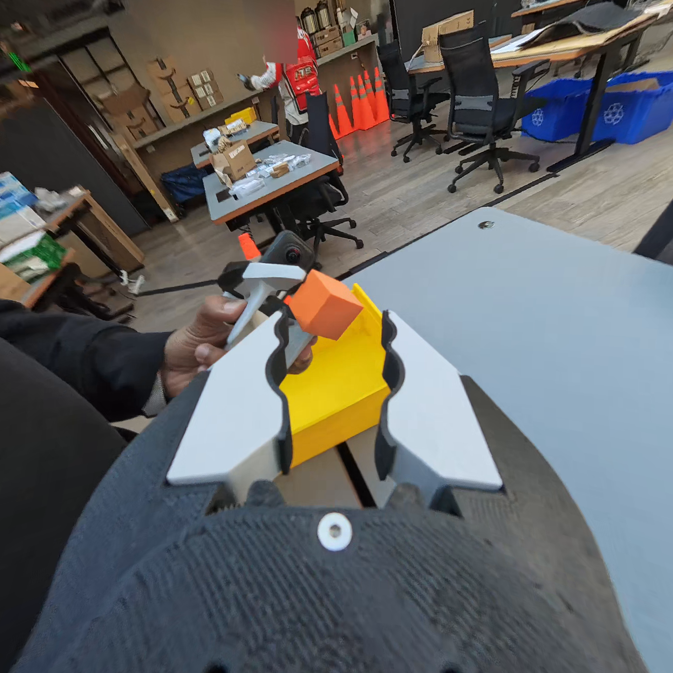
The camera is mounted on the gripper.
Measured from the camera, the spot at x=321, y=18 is 4.161 m away.
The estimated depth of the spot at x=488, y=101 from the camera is 1.948 m.
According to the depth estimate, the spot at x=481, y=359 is 0.438 m from the camera.
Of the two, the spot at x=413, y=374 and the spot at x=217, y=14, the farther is the spot at x=217, y=14.
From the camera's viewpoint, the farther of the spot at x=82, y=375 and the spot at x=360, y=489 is the spot at x=360, y=489.
